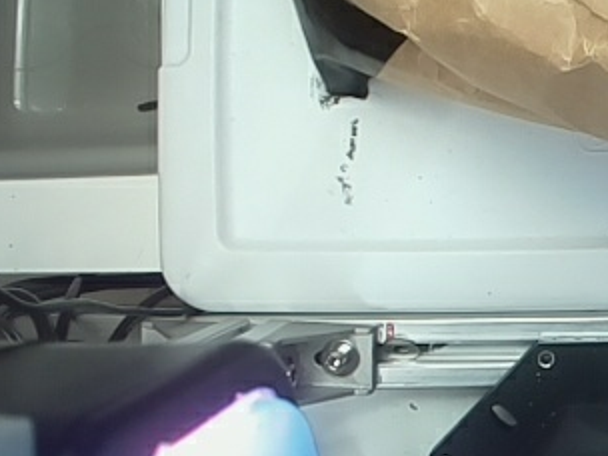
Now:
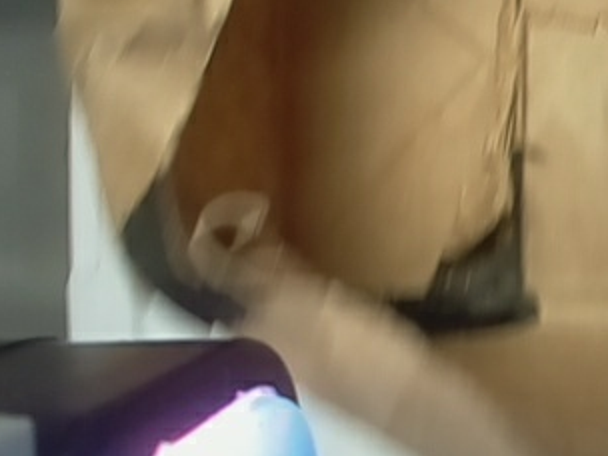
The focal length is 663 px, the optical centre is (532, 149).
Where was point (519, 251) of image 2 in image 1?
hidden
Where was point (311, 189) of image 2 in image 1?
out of view
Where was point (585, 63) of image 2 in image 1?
out of view
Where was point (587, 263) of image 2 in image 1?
hidden
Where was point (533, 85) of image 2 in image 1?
out of view
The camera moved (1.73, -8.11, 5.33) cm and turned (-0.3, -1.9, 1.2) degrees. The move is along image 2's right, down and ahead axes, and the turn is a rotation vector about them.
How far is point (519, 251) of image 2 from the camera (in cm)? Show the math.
In image 1: hidden, so can't triangulate
Depth by eye ≈ 22.5 cm
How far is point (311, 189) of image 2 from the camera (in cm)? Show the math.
In image 1: out of view, so can't triangulate
Depth by eye ≈ 23.0 cm
